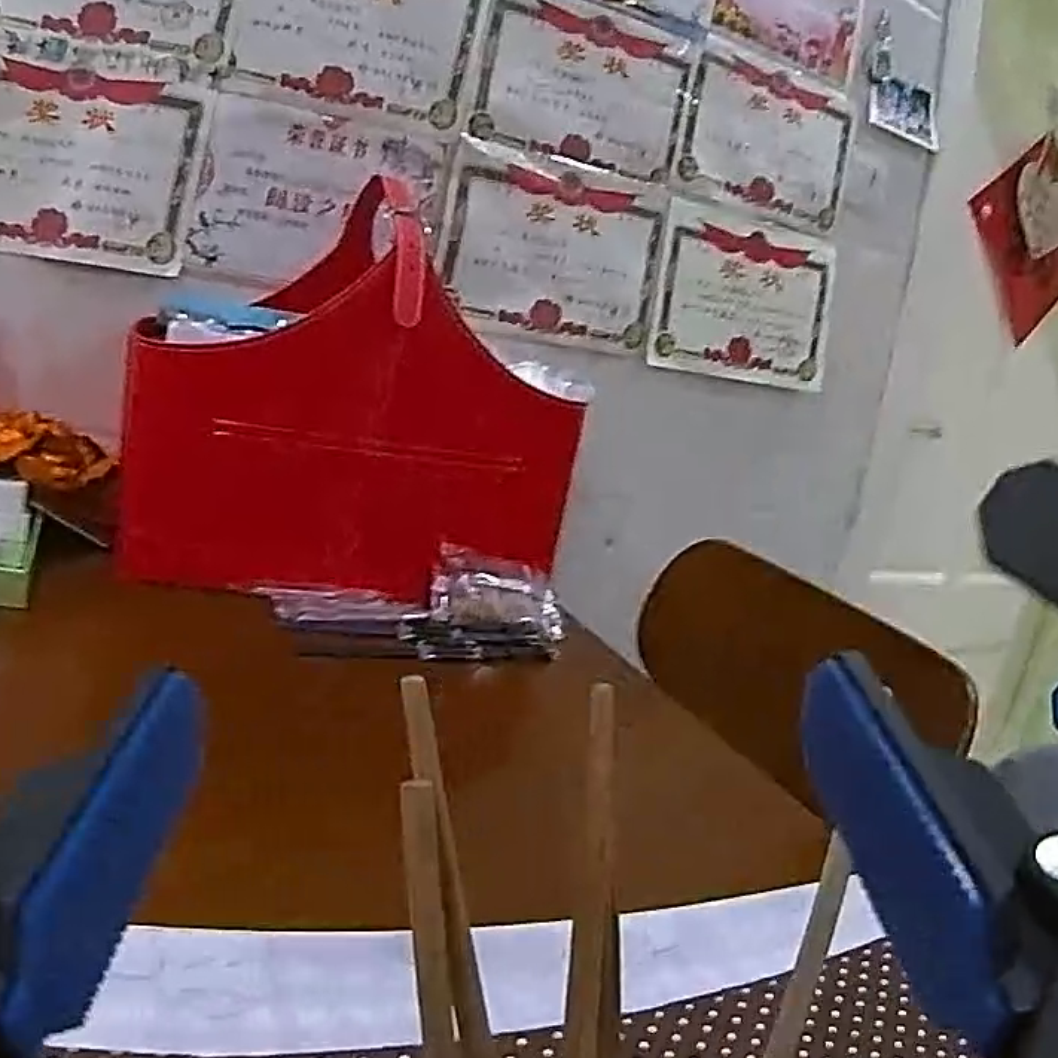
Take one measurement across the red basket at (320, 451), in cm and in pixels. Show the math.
Real span ≈ 38.2 cm
Edge pixels: (125, 371), (560, 398)
Span in the image = sqrt((560 - 125)^2 + (398 - 371)^2) = 436 px
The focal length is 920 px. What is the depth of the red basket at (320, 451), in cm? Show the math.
Distance = focal length * real span / span in the image = 920 * 38.2 / 436 = 80.6 cm
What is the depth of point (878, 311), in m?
1.235
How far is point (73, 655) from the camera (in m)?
0.570
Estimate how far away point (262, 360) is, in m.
0.726
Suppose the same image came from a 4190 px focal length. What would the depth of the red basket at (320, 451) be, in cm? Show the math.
Distance = focal length * real span / span in the image = 4190 * 38.2 / 436 = 367.1 cm
